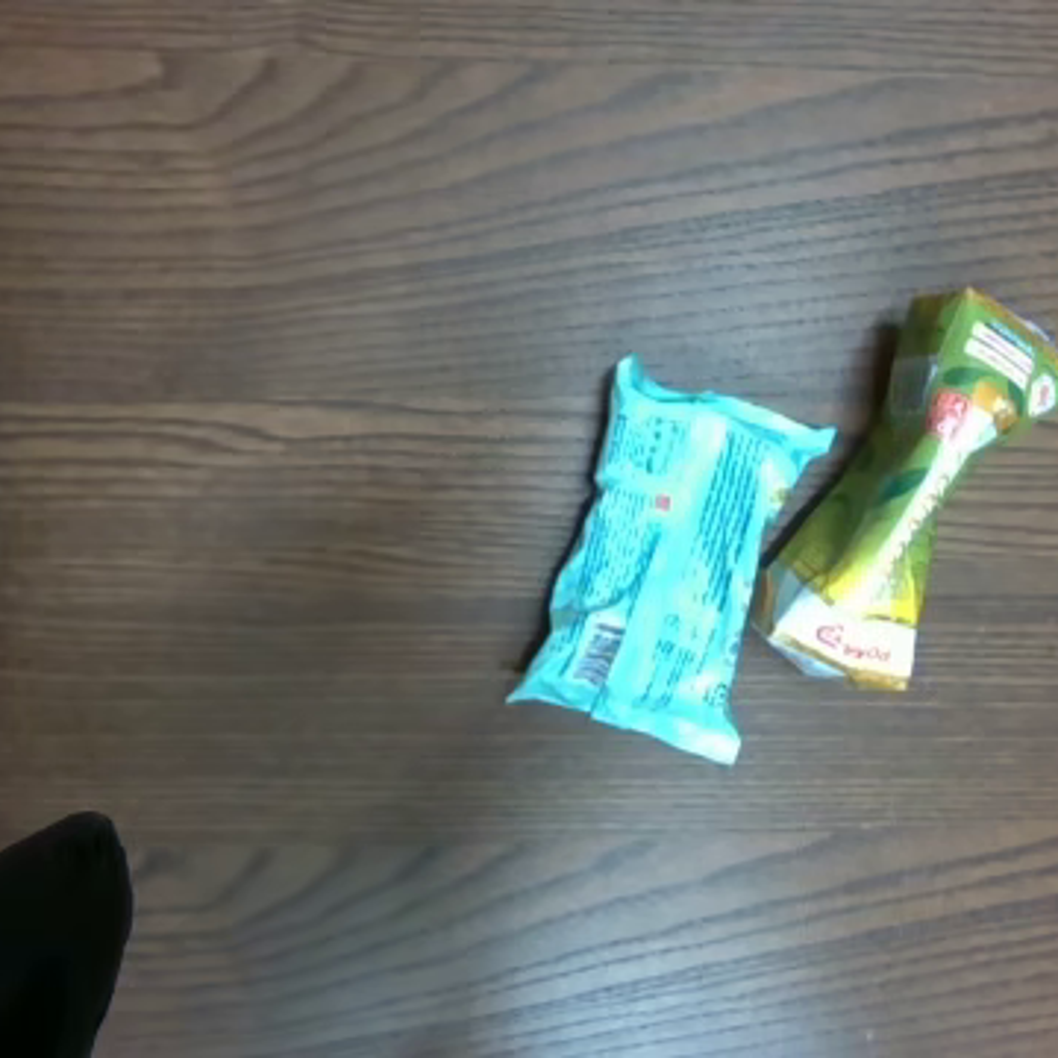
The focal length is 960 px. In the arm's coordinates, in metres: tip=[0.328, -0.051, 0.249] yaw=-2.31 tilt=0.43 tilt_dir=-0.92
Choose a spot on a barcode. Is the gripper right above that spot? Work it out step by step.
Barcode: at (603, 636)
Going straight down, the gripper lands at: (547, 604)
Gap right in the picture ≈ 0.018 m
Gap up in the picture ≈ -0.009 m
Picture right, in the arm's axes = (cos(yaw), sin(yaw)) = (cos(-2.31), sin(-2.31)) = (-0.674, -0.739)
Picture up, in the arm's axes = (-sin(yaw), cos(yaw)) = (0.739, -0.674)
Move = gap right × picture right + gap up × picture up = 0.018 × (-0.674, -0.739) + (-0.009) × (0.739, -0.674) = (-0.019, -0.007) m
New position = tip + move = (0.328, -0.051) + (-0.019, -0.007) = (0.309, -0.058) m
Length of the move = √((-0.019)² + (-0.007)²) = 0.02025 m
Lined up (within 0.02 m)? 0.02025 ≥ 0.02, so no
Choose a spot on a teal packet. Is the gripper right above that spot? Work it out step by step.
Teal packet: at (703, 459)
Going straight down, the gripper lands at: (547, 604)
Gap right in the picture ≈ 0.052 m
Gap up in the picture ≈ 0.051 m
Picture right, in the arm's axes = (cos(yaw), sin(yaw)) = (cos(-2.31), sin(-2.31)) = (-0.674, -0.739)
Picture up, in the arm's axes = (-sin(yaw), cos(yaw)) = (0.739, -0.674)
Move = gap right × picture right + gap up × picture up = 0.052 × (-0.674, -0.739) + 0.051 × (0.739, -0.674) = (0.003, -0.073) m
New position = tip + move = (0.328, -0.051) + (0.003, -0.073) = (0.331, -0.124) m
Length of the move = √(0.003² + (-0.073)²) = 0.073 m
Lined up (within 0.02 m)? 0.073 ≥ 0.02, so no
